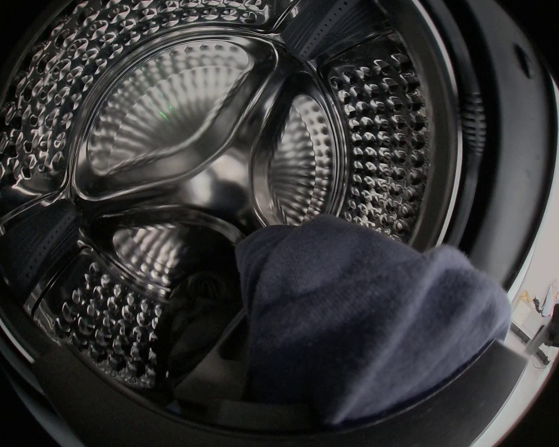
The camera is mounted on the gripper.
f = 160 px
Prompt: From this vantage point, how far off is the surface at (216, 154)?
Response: Estimated at 0.184 meters.

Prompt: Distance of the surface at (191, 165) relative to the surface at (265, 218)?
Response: Just about 0.134 meters.

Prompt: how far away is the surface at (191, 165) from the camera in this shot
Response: Looks like 0.176 meters.

